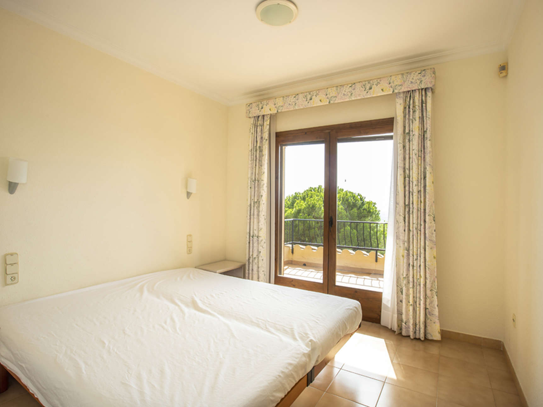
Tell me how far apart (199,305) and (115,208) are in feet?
4.44

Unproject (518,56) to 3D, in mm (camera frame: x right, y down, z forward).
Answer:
(1869, -1116, 2217)

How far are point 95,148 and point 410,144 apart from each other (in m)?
2.98

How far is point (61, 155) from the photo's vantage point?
241cm

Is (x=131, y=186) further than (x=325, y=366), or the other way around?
(x=131, y=186)

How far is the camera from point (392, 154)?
10.1ft

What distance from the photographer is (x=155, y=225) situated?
320 cm

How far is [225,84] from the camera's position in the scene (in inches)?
143

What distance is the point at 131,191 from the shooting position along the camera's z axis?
2.95 meters

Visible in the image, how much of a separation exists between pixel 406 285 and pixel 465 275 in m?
0.53

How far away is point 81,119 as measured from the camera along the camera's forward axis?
2542 millimetres

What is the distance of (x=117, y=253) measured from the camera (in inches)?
112

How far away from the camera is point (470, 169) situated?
9.00 ft

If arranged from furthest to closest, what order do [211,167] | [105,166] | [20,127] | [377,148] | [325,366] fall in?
[211,167]
[377,148]
[105,166]
[20,127]
[325,366]

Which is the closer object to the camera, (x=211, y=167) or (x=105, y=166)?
(x=105, y=166)

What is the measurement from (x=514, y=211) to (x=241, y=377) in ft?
7.86

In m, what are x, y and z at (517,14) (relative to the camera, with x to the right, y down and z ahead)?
(1.81, -1.40, 2.16)

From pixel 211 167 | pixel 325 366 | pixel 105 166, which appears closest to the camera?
pixel 325 366

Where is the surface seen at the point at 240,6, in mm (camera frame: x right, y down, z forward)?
(-224, -1446, 2140)

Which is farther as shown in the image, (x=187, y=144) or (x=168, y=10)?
(x=187, y=144)

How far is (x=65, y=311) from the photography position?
2015 mm

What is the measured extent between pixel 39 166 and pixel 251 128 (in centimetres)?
240

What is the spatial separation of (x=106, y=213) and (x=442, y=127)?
3.33m
